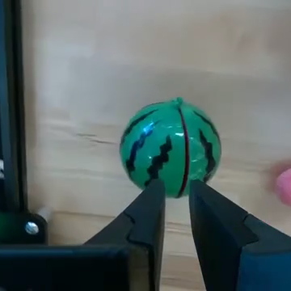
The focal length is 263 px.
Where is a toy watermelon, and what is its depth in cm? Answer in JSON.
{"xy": [171, 158], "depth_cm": 14.1}
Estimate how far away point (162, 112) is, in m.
0.147
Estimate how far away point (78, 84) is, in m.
0.190
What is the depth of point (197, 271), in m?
0.233
